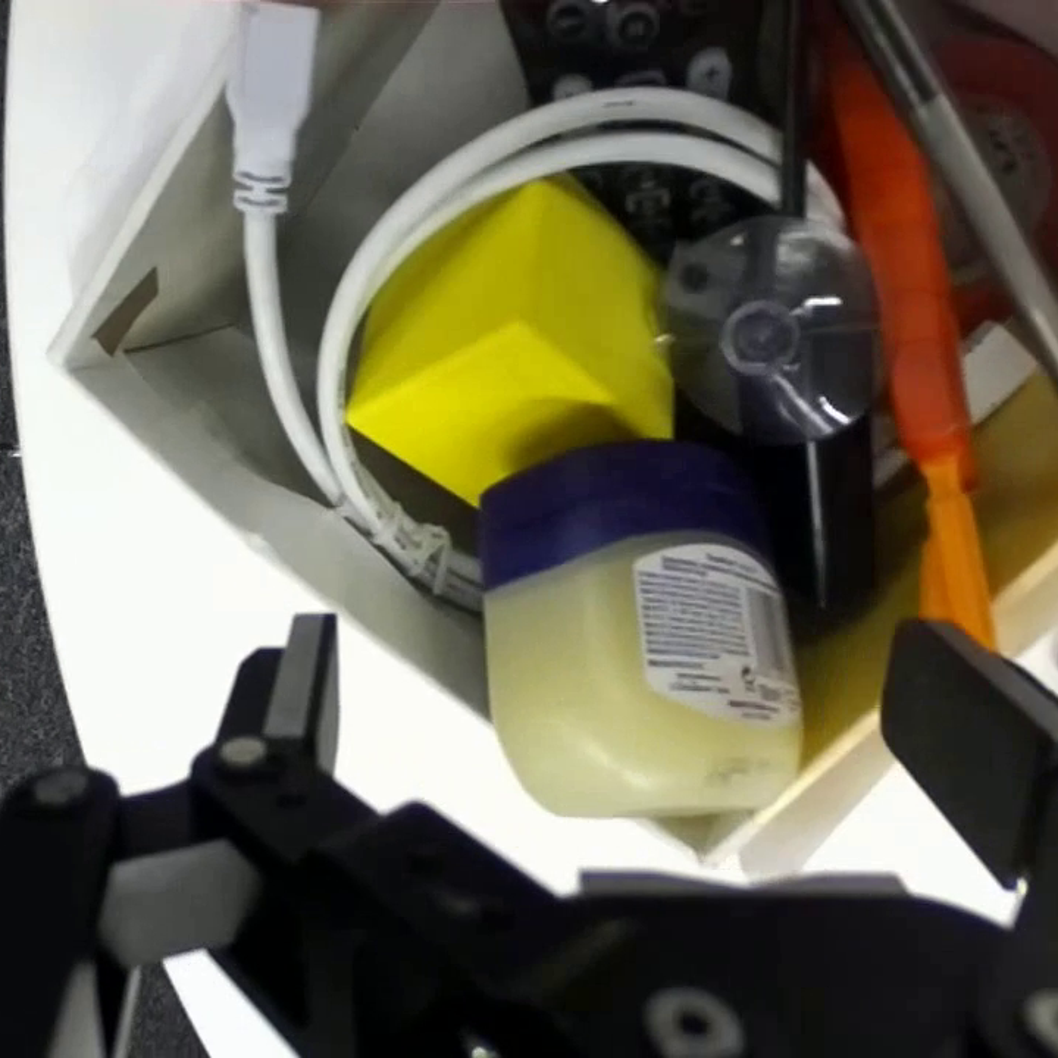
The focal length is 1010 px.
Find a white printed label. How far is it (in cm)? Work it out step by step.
Position in the image: (709, 600)
Opposite edges: (702, 544), (727, 717)
Size in the image = √((727 - 702)² + (717 - 544)²) = 175 px
Real size ≈ 3.1 cm
Depth = focal length · real size / size in the image = 1010 · 3.1 / 175 = 17.9 cm
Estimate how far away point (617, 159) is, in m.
0.197
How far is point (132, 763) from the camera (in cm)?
35.2
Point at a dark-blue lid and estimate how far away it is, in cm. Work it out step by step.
Position in the image: (623, 490)
Opposite edges: (479, 523), (752, 496)
Size in the image = √((752 - 479)² + (523 - 496)²) = 274 px
Real size ≈ 5.3 cm
Depth = focal length · real size / size in the image = 1010 · 5.3 / 274 = 19.5 cm
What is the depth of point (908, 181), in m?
0.201
